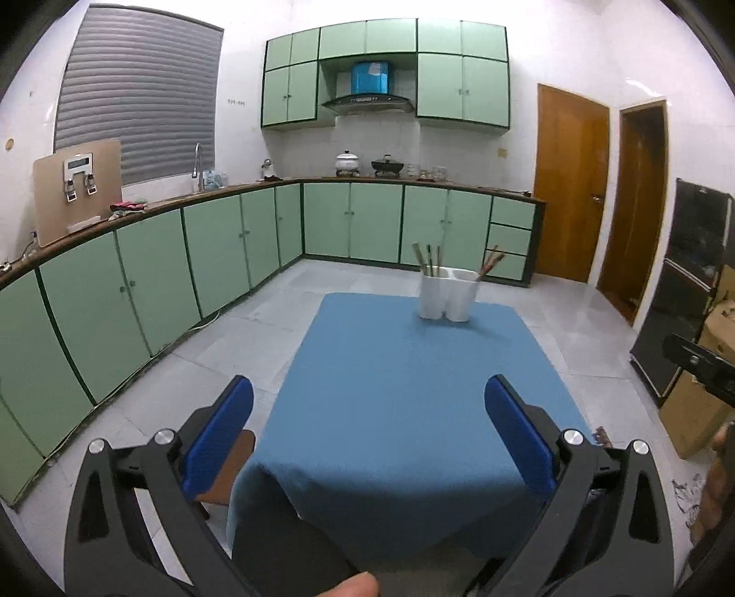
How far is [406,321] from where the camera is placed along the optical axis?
71.7 centimetres

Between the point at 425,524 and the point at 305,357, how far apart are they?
1.316 ft

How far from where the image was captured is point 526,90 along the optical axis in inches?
73.22

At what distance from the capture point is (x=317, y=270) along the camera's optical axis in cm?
242.4

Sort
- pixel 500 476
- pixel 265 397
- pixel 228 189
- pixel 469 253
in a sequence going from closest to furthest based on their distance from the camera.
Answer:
pixel 500 476 < pixel 265 397 < pixel 228 189 < pixel 469 253

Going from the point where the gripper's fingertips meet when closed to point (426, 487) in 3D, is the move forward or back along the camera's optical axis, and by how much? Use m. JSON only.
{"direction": "forward", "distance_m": 0.192}

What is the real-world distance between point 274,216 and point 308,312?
0.90m

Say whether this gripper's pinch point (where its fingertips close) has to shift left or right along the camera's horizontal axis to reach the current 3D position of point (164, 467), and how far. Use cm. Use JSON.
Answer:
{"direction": "left", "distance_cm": 5.8}

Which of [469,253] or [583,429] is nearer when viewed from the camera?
[583,429]

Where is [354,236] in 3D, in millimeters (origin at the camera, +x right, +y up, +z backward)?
(-133, 583, -2487)

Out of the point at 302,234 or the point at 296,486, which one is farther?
the point at 302,234

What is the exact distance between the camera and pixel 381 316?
73.5cm

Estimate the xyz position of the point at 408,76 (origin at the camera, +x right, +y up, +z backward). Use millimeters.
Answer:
(390, 2227, -2128)

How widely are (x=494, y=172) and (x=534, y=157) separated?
46.6 centimetres

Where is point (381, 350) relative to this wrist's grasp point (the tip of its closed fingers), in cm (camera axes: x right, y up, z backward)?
(2.6, -7.2, -47.3)

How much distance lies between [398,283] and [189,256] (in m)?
1.52

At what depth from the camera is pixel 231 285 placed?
1.72 metres

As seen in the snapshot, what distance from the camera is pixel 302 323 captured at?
1.65m

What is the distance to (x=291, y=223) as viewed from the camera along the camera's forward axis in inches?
93.14

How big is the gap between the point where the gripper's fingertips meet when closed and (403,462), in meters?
0.31

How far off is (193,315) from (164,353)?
0.958 feet

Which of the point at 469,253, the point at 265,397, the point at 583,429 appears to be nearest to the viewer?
the point at 583,429

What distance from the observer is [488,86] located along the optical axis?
1.66m

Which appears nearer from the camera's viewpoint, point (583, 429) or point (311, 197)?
point (583, 429)

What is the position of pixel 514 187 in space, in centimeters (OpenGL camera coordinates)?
(143.1, 112.7, -236.1)

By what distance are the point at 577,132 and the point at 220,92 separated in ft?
11.11

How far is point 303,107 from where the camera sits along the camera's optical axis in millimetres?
2143
